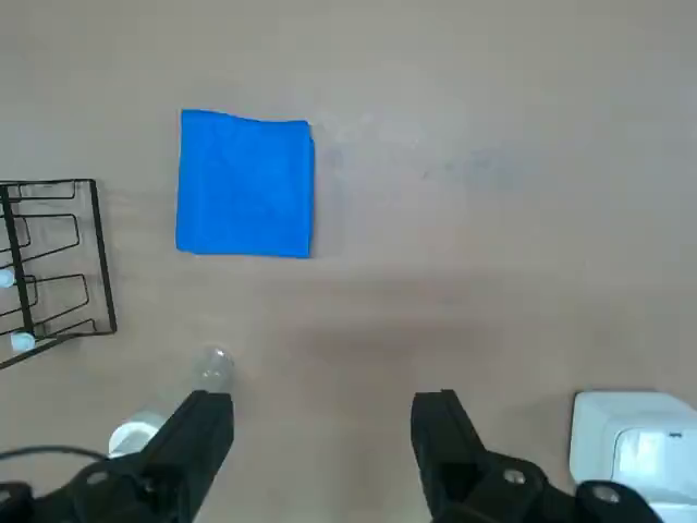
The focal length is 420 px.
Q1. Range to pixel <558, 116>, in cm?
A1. Approximately 56.7cm

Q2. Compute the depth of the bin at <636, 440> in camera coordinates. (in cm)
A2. Approximately 51.8cm

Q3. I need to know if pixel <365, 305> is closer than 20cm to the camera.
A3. Nope

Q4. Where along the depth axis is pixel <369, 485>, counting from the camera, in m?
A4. Approximately 0.655m

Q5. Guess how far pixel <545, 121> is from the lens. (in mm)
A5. Approximately 569mm

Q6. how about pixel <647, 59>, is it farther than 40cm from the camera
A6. Yep

